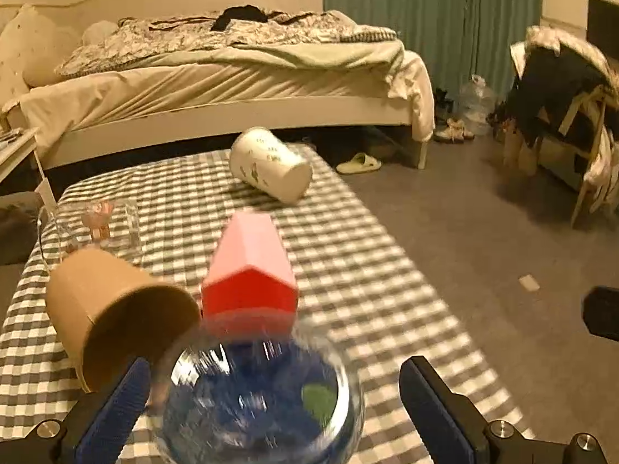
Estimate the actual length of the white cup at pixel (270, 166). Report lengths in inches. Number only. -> 4.0
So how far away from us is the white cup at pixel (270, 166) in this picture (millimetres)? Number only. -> 361
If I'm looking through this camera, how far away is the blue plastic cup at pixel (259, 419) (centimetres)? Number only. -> 9.5
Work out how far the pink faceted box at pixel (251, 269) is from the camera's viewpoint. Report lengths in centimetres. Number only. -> 20.6
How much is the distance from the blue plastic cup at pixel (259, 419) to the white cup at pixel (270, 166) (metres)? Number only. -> 0.307
